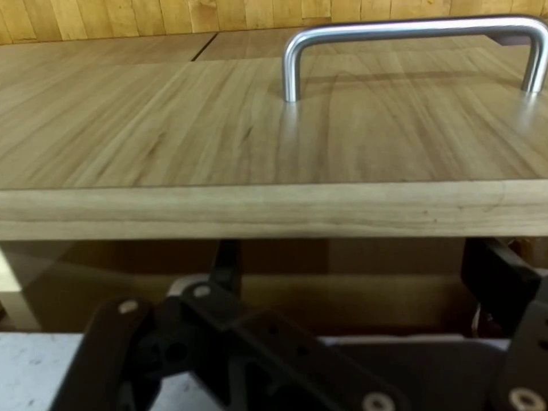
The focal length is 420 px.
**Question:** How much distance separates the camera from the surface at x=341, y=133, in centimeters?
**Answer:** I'd say 15.2 cm.

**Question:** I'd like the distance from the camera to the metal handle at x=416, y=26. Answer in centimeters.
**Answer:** That's 16.0 cm.

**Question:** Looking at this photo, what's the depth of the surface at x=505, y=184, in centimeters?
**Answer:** 11.8 cm.

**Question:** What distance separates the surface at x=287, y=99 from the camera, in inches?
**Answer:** Close to 7.2 in.

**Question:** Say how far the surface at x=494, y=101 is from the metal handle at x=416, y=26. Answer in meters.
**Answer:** About 0.044 m.

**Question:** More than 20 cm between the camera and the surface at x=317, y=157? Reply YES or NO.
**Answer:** NO

